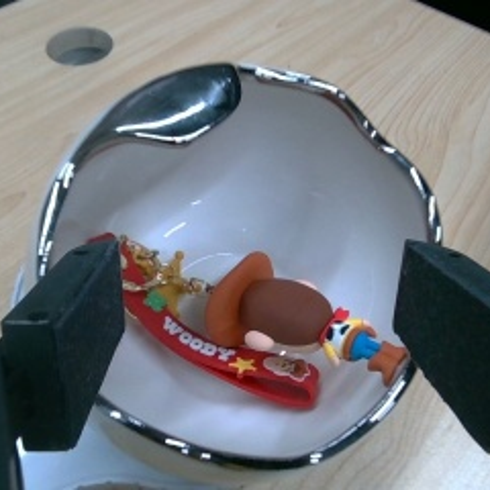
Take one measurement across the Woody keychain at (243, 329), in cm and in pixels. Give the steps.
Real size ≈ 4.3 cm
Endpoints: (217, 373), (275, 277)
Size in the image = sqrt((275 - 217)^2 + (373 - 277)^2) = 112 px
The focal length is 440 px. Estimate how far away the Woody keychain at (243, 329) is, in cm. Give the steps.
Depth = focal length * real size / size in the image = 440 * 4.3 / 112 = 16.9 cm
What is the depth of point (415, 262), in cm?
9.4
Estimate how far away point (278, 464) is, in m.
0.115
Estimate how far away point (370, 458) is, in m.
0.185
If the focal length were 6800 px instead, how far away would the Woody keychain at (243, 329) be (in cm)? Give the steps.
Depth = focal length * real size / size in the image = 6800 * 4.3 / 112 = 261.1 cm
